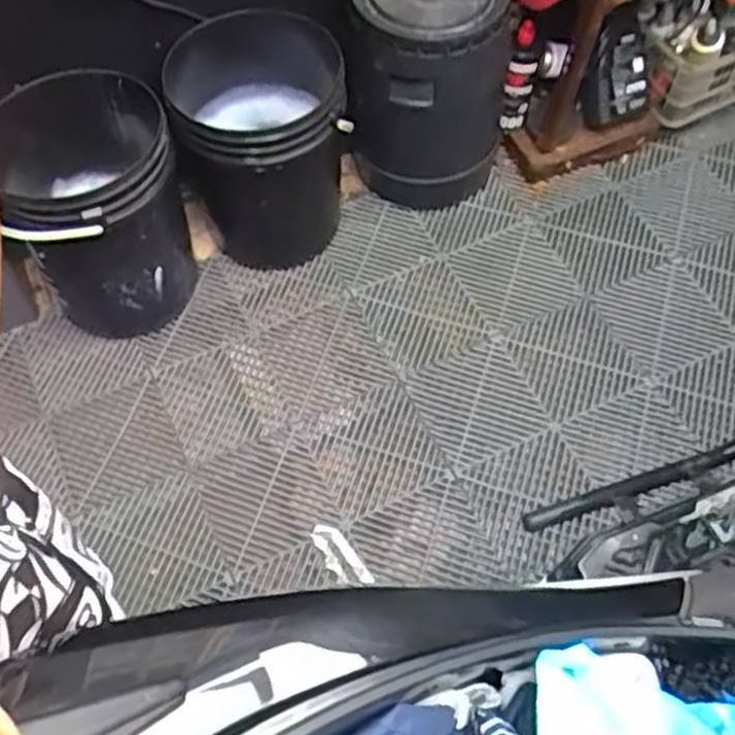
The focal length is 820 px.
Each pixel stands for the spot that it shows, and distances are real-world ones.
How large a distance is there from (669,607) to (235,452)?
889mm

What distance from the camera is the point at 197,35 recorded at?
1.33 meters

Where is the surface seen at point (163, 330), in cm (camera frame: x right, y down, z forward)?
(-37.9, -6.8, 150.2)

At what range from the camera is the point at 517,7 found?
141.4 cm

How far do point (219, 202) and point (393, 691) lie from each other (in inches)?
43.48

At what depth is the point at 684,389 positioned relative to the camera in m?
1.48

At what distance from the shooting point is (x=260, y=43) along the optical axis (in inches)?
53.27

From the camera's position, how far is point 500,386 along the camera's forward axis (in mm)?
1497

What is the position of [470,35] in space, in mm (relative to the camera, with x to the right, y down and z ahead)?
(160, -516, 1264)

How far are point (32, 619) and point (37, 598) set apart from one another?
0.057 ft

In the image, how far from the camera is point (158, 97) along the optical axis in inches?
51.18

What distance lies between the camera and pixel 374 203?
65.58 inches

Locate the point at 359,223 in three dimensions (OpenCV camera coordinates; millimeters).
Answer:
(-16, -291, 1648)

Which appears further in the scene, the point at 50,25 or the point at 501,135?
the point at 501,135

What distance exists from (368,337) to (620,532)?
0.65m

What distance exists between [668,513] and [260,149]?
77.4cm

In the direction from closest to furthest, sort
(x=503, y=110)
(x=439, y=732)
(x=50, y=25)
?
(x=439, y=732)
(x=50, y=25)
(x=503, y=110)

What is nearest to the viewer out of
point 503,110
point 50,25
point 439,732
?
point 439,732

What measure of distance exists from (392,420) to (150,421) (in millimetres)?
425

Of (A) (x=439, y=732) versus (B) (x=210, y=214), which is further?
(B) (x=210, y=214)

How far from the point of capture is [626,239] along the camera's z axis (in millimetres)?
1587

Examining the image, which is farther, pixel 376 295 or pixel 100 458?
pixel 376 295

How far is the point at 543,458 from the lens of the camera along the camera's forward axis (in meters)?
1.41
